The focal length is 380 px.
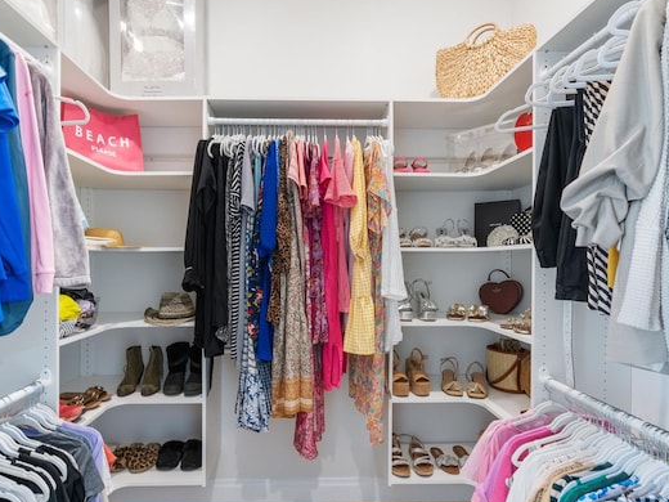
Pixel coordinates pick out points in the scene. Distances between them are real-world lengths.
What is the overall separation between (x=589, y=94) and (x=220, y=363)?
75.5 inches

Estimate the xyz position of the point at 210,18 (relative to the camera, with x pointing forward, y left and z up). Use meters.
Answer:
(2.13, 0.71, 1.32)

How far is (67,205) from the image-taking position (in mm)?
1012

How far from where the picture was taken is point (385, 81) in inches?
87.7

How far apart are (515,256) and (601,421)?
3.62 feet

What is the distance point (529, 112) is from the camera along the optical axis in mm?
1690

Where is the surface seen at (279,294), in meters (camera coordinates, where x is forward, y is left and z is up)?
(1.55, 0.23, -0.18)

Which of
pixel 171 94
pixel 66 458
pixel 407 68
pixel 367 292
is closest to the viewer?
pixel 66 458

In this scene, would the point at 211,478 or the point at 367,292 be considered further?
the point at 211,478

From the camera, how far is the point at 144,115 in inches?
76.3

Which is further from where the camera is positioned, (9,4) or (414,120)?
(414,120)

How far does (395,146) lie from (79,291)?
1.77 m

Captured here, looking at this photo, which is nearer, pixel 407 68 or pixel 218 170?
pixel 218 170

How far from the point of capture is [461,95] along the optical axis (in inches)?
75.6

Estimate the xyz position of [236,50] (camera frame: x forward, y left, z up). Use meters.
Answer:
(2.15, 0.57, 1.14)

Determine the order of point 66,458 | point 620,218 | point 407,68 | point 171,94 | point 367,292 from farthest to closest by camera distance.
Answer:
point 407,68 > point 171,94 > point 367,292 > point 66,458 > point 620,218

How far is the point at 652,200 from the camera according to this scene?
77cm

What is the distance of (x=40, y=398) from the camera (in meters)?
1.21

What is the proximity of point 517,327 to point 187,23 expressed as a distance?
217 centimetres

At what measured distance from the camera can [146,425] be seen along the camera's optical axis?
6.70 ft

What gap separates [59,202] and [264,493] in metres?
1.83

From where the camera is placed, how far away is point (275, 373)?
1584 millimetres

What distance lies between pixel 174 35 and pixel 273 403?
1.88m
